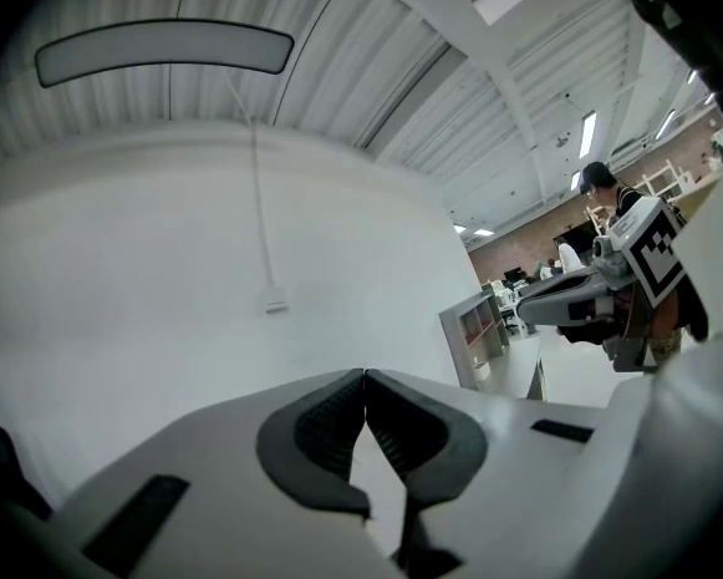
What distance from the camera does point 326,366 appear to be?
2.463 feet

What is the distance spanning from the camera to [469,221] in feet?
12.212

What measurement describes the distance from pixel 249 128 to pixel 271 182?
0.527 meters

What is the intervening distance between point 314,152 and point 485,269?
569.2 cm

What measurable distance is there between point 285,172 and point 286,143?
0.304 m

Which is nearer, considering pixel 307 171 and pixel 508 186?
pixel 307 171

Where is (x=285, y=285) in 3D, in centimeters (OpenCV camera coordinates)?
(-32.0, -1.4, 76.1)

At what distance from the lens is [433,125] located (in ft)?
4.451

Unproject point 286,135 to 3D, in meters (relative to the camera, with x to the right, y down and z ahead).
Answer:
(-0.522, -1.067, 1.021)

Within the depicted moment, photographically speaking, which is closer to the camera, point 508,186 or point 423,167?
point 423,167

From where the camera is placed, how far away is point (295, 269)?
0.806 m

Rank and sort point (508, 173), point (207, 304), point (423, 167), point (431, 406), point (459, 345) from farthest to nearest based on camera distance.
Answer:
point (508, 173), point (423, 167), point (459, 345), point (207, 304), point (431, 406)

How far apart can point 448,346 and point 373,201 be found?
1158 mm

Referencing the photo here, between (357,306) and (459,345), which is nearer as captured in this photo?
(357,306)

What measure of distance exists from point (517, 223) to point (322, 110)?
18.442ft

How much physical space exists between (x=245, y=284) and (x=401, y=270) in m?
0.876

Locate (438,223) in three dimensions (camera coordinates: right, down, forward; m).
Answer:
(0.764, -0.650, 1.713)

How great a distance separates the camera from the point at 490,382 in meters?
1.114

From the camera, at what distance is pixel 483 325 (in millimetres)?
1398

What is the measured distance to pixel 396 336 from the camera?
0.992m

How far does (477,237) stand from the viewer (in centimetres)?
473.9

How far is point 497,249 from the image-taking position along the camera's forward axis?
477.7 centimetres

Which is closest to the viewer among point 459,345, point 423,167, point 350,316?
point 350,316
